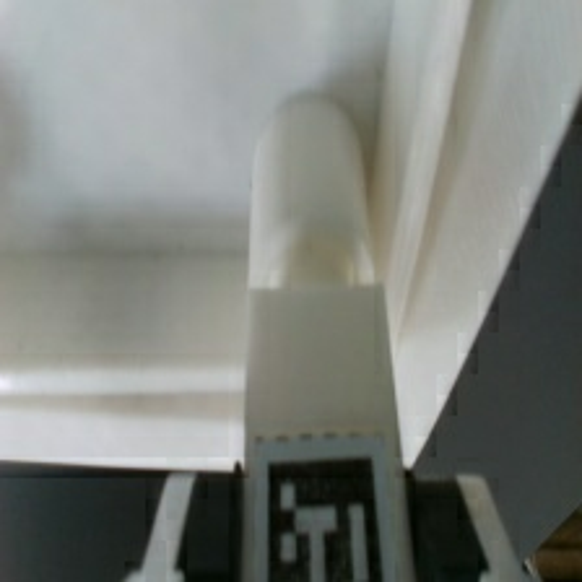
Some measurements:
Operator: Can you tell how far the spot at pixel (37, 74) is from the camera?
Robot: 10.9 cm, roughly.
Operator: Estimate how far from the lens the spot at pixel (102, 94) is.
Robot: It's about 11.1 cm away.
Operator: Looking at this photo, what's the depth of the spot at pixel (546, 367)?
Robot: The depth is 17.9 cm.
Operator: For the spot at pixel (292, 76) and the spot at pixel (131, 245), whose distance to the camera is larger?
Robot: The farther one is the spot at pixel (131, 245).
